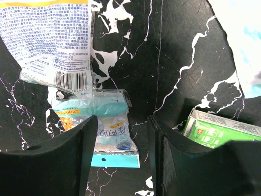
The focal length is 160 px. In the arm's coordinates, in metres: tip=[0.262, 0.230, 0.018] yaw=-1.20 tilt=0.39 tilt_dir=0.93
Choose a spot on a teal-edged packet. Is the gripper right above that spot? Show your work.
Teal-edged packet: at (112, 127)
Spot straight below the gripper: (122, 117)
Offset right in the picture ≈ -0.009 m
Offset up in the picture ≈ -0.009 m
Picture right, in the arm's axes = (cos(yaw), sin(yaw)) = (cos(-1.20), sin(-1.20)) = (0.362, -0.932)
Picture up, in the arm's axes = (-sin(yaw), cos(yaw)) = (0.932, 0.362)
Move = offset right × picture right + offset up × picture up = -0.009 × (0.362, -0.932) + (-0.009) × (0.932, 0.362) = (-0.012, 0.005) m
Target = tip + move = (0.262, 0.230) + (-0.012, 0.005) = (0.250, 0.235) m
Distance to move = √((-0.012)² + 0.005²) = 0.013 m
Lined up (within 0.02 m)? 0.013 < 0.02, so yes
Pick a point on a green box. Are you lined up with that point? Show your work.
Green box: at (220, 130)
Spot straight below the gripper: (122, 117)
Offset right in the picture ≈ 0.080 m
Offset up in the picture ≈ 0.010 m (measured parallel to the ground, though from here the point appears below the landing spot)
Picture right, in the arm's axes = (cos(yaw), sin(yaw)) = (cos(-1.20), sin(-1.20)) = (0.362, -0.932)
Picture up, in the arm's axes = (-sin(yaw), cos(yaw)) = (0.932, 0.362)
Move = offset right × picture right + offset up × picture up = 0.080 × (0.362, -0.932) + 0.010 × (0.932, 0.362) = (0.038, -0.071) m
Target = tip + move = (0.262, 0.230) + (0.038, -0.071) = (0.300, 0.159) m
Distance to move = √(0.038² + (-0.071)²) = 0.081 m
Lined up (within 0.02 m)? 0.081 ≥ 0.02, so no
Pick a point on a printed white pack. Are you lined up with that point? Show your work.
Printed white pack: at (53, 41)
Spot straight below the gripper: (122, 117)
Offset right in the picture ≈ -0.047 m
Offset up in the picture ≈ 0.068 m
Picture right, in the arm's axes = (cos(yaw), sin(yaw)) = (cos(-1.20), sin(-1.20)) = (0.362, -0.932)
Picture up, in the arm's axes = (-sin(yaw), cos(yaw)) = (0.932, 0.362)
Move = offset right × picture right + offset up × picture up = -0.047 × (0.362, -0.932) + 0.068 × (0.932, 0.362) = (0.046, 0.068) m
Target = tip + move = (0.262, 0.230) + (0.046, 0.068) = (0.308, 0.298) m
Distance to move = √(0.046² + 0.068²) = 0.082 m
Lined up (within 0.02 m)? 0.082 ≥ 0.02, so no
